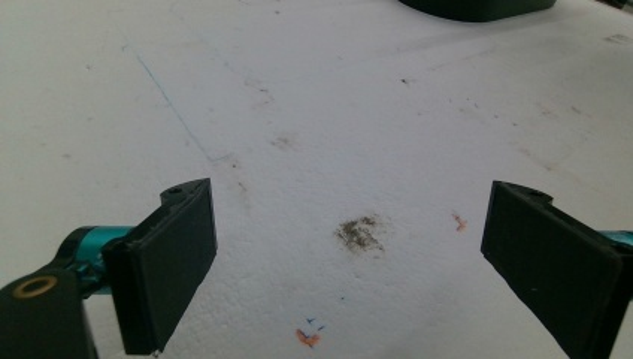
[request] How far is the stained white mat at column 314, row 112 from me, looking through this camera? Tell me briefly.
[reply] Looks like 21.9cm.
[request] The spot at pixel column 203, row 201 and the spot at pixel column 577, row 290: which one is nearer to the camera? Tell me briefly.
[reply] Closer: the spot at pixel column 577, row 290
[request] Has the spot at pixel column 327, row 287 got more than 28cm of space between it and the camera?
[reply] no
